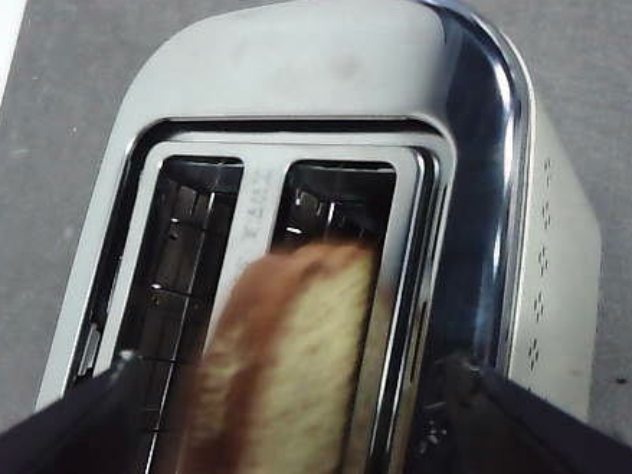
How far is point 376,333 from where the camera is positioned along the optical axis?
169 mm

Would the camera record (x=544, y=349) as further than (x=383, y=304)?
Yes

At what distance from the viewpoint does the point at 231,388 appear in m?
0.134

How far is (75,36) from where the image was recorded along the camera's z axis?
1.856 ft

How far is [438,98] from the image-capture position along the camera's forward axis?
0.182 metres

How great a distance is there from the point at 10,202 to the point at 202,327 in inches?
15.41

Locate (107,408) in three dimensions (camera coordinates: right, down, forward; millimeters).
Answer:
(-35, 28, 108)

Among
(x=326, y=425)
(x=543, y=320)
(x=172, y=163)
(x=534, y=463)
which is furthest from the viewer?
(x=172, y=163)

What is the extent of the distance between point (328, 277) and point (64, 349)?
130 mm

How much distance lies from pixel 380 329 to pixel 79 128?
17.15 inches

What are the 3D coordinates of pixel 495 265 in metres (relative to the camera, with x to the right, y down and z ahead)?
(0.045, 0.007, 0.166)

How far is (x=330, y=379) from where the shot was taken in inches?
5.84

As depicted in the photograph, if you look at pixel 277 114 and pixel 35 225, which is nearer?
pixel 277 114

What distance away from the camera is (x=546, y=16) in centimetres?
36.5

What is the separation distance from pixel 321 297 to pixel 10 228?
477 millimetres

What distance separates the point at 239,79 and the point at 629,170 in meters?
0.208

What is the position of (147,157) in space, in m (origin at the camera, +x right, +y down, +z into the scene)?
(-0.061, -0.029, 0.235)

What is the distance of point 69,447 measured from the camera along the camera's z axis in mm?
95

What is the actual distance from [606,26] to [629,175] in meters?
0.082

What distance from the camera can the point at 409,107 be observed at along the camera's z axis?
0.609 ft

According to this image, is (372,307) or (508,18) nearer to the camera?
(372,307)

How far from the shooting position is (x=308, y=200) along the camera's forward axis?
0.206 meters

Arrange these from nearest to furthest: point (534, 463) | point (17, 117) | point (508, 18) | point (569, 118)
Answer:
1. point (534, 463)
2. point (569, 118)
3. point (508, 18)
4. point (17, 117)
